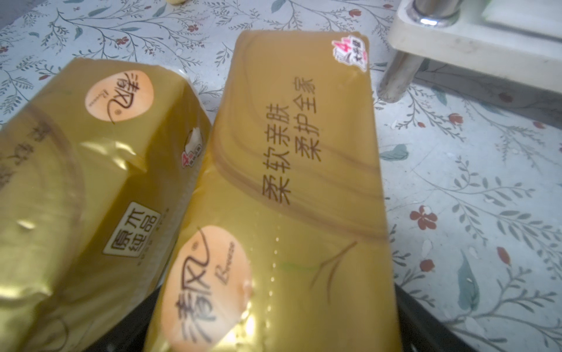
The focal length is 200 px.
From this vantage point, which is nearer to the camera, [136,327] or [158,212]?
[136,327]

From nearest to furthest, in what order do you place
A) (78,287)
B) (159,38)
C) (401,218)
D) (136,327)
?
(136,327), (78,287), (401,218), (159,38)

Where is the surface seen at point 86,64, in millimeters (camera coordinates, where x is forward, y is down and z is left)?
(113, -58, 111)

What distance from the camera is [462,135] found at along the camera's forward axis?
165 mm

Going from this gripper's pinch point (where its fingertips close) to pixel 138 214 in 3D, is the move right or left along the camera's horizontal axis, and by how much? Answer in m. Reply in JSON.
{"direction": "left", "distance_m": 0.073}

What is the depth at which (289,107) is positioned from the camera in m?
0.082

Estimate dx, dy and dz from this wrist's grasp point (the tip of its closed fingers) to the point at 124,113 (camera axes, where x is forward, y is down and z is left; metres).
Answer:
(0.002, -0.078, 0.077)

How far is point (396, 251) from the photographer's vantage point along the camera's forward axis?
13.3cm

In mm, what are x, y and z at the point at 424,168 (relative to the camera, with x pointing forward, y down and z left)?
(155, -3, -116)

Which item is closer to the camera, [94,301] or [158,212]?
[94,301]

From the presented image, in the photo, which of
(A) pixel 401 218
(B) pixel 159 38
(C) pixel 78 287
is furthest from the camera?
(B) pixel 159 38

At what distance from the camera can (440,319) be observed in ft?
0.383

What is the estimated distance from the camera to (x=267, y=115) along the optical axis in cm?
8.0

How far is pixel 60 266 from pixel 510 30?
24.9cm

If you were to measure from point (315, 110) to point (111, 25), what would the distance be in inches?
13.48

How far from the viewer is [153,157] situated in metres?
0.102

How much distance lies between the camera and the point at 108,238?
8.9cm

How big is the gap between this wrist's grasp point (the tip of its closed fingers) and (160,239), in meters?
0.080

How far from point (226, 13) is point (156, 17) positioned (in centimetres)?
9.8

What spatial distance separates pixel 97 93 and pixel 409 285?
206mm

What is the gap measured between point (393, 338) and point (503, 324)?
0.385ft

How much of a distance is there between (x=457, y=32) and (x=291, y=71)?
111 mm

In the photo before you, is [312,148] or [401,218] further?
[401,218]

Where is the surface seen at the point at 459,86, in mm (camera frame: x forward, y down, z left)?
(185, -76, -171)

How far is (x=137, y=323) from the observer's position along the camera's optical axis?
0.205ft

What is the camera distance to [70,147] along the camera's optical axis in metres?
0.088

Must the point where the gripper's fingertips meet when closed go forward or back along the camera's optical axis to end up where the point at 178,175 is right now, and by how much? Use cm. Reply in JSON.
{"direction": "forward", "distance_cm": 2.9}
